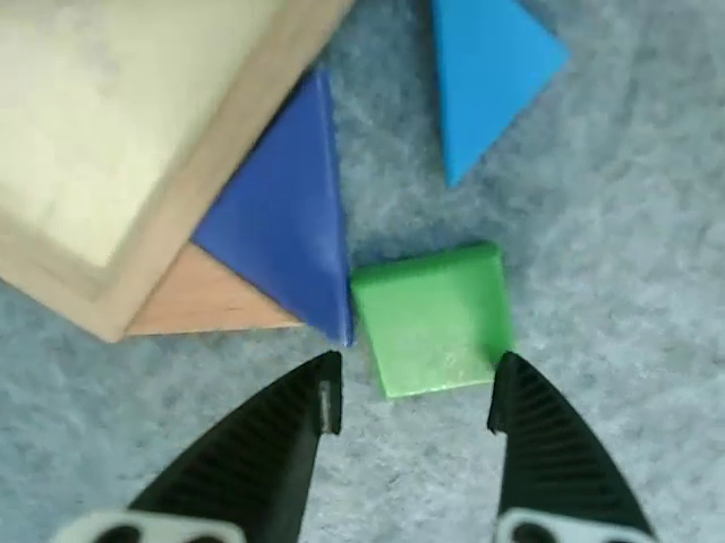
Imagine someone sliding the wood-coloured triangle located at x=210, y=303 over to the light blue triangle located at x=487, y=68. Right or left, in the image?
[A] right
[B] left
A
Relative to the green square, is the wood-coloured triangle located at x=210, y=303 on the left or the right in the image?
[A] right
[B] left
B
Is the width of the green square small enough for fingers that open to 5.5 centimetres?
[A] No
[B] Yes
B
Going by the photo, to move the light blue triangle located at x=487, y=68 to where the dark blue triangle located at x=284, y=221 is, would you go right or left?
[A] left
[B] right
A
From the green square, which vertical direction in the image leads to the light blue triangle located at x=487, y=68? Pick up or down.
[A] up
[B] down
A
